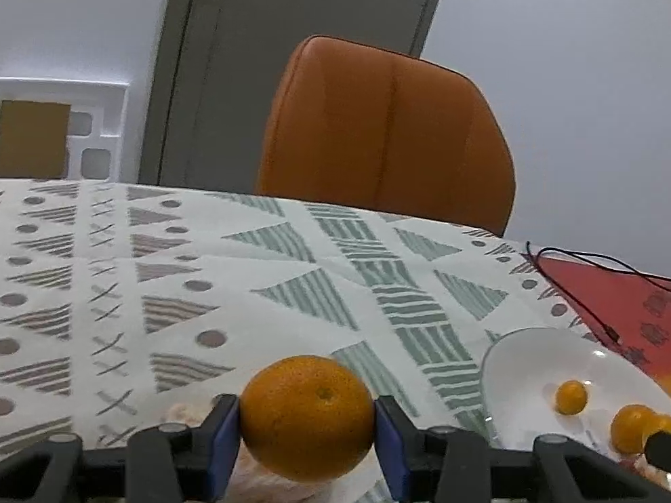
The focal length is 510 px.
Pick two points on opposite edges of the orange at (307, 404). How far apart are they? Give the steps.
True span ≈ 3.4 cm
Endpoints: (307, 356), (307, 482)
Span in pixels = 482 - 356 = 126 px
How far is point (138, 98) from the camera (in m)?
1.418
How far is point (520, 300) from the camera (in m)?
0.438
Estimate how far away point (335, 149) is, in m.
0.690
